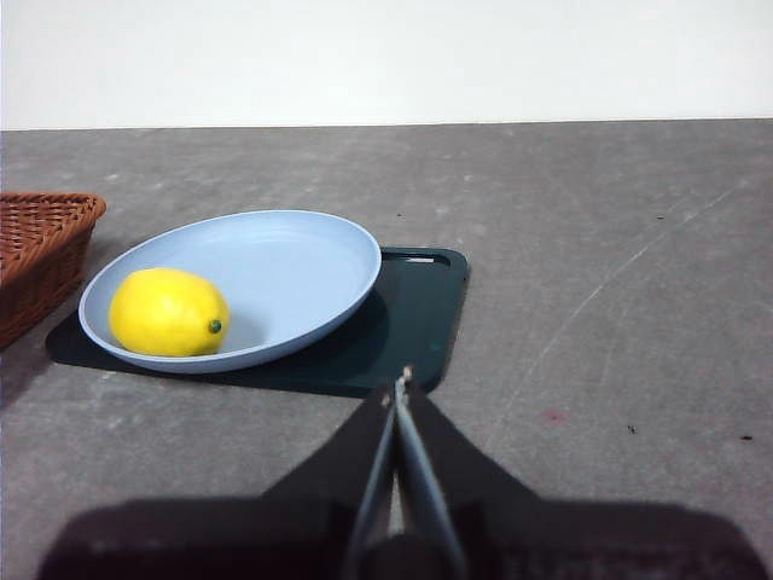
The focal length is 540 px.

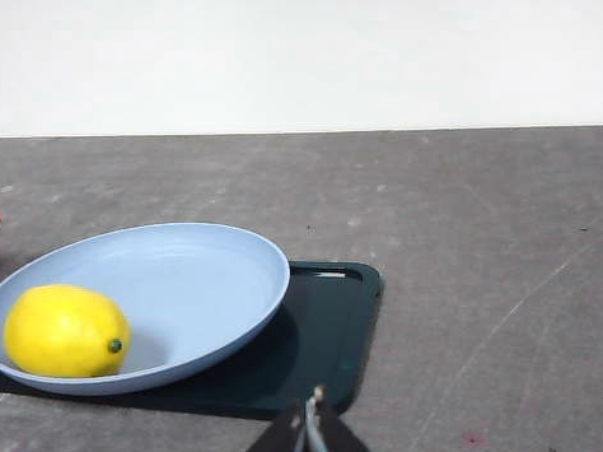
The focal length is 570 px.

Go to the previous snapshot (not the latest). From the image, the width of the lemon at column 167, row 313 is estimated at 66 mm.
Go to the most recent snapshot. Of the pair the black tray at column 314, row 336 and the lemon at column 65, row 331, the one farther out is the black tray.
